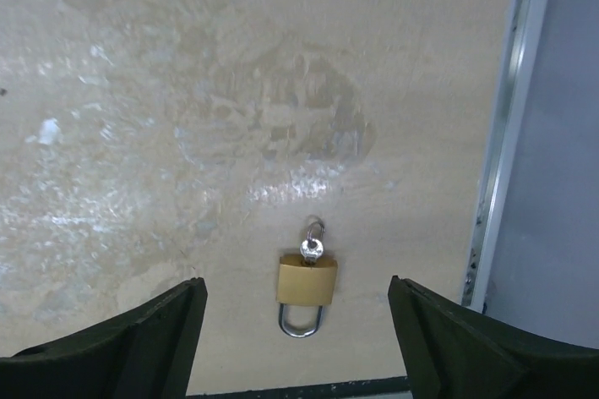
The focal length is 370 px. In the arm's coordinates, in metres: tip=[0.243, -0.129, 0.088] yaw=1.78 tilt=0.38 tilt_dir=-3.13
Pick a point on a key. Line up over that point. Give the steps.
Key: at (311, 245)
Spot straight below the gripper: (285, 209)
Offset right in the image ≈ 0.015 m
Offset up in the image ≈ -0.024 m
Image right, in the arm's axes = (cos(yaw), sin(yaw)) = (cos(1.78), sin(1.78)) = (-0.208, 0.978)
Image up, in the arm's axes = (-sin(yaw), cos(yaw)) = (-0.978, -0.208)
Move = offset right × image right + offset up × image up = 0.015 × (-0.208, 0.978) + (-0.024) × (-0.978, -0.208) = (0.020, 0.020) m
Target = tip + move = (0.243, -0.129) + (0.020, 0.020) = (0.263, -0.109) m
Distance to move = √(0.020² + 0.020²) = 0.028 m
Already lined up (within 0.02 m)? 0.028 ≥ 0.02, so no
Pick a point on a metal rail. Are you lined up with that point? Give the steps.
Metal rail: at (492, 162)
Spot straight below the gripper: (285, 209)
Offset right in the image ≈ 0.131 m
Offset up in the image ≈ 0.026 m
Image right, in the arm's axes = (cos(yaw), sin(yaw)) = (cos(1.78), sin(1.78)) = (-0.208, 0.978)
Image up, in the arm's axes = (-sin(yaw), cos(yaw)) = (-0.978, -0.208)
Move = offset right × image right + offset up × image up = 0.131 × (-0.208, 0.978) + 0.026 × (-0.978, -0.208) = (-0.053, 0.123) m
Target = tip + move = (0.243, -0.129) + (-0.053, 0.123) = (0.190, -0.006) m
Distance to move = √((-0.053)² + 0.123²) = 0.134 m
Lined up (within 0.02 m)? 0.134 ≥ 0.02, so no
